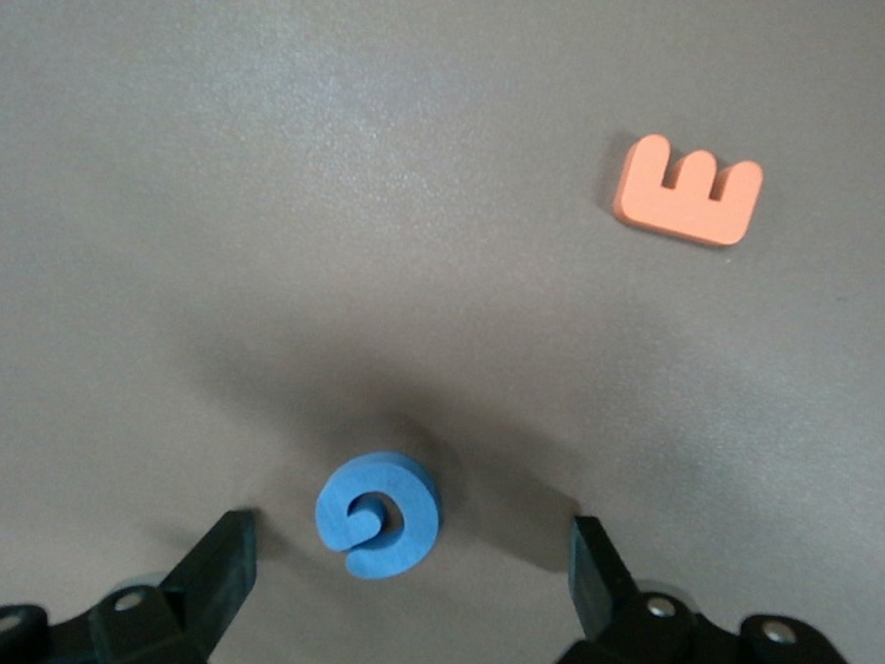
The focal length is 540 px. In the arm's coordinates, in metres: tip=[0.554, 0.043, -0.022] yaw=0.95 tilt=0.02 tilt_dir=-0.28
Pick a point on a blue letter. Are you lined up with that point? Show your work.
Blue letter: pixel (376, 513)
Spot straight below the gripper: (413, 540)
Error right in the picture ≈ -0.008 m
Error up in the picture ≈ 0.018 m
Picture right, in the arm's axes = (cos(yaw), sin(yaw)) = (cos(0.95), sin(0.95)) = (0.582, 0.813)
Picture up, in the arm's axes = (-sin(yaw), cos(yaw)) = (-0.813, 0.582)
Move = error right × picture right + error up × picture up = -0.008 × (0.582, 0.813) + 0.018 × (-0.813, 0.582) = (-0.019, 0.004) m
Goal = tip + move = (0.554, 0.043) + (-0.019, 0.004) = (0.535, 0.047) m
Distance to move = √((-0.019)² + 0.004²) = 0.019 m
Lined up (within 0.02 m)? 0.019 < 0.02, so yes
